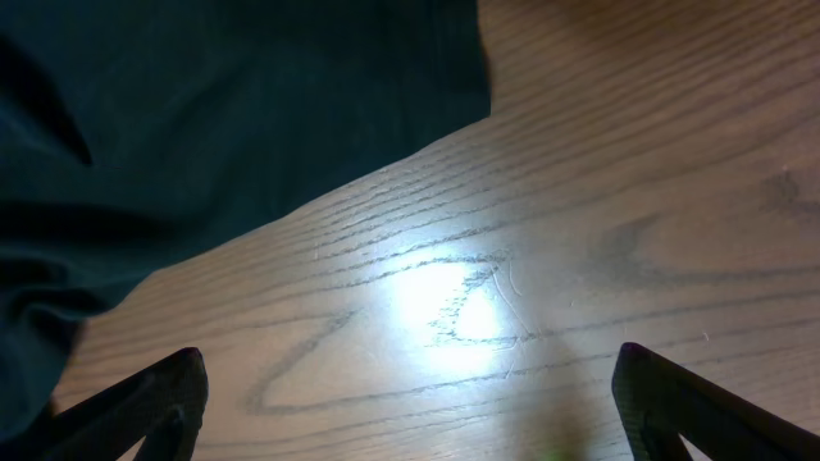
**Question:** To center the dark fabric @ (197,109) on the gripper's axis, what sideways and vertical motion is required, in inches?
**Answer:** Left: 4.0 inches; up: 1.6 inches

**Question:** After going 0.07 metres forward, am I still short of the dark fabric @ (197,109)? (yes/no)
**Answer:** Yes

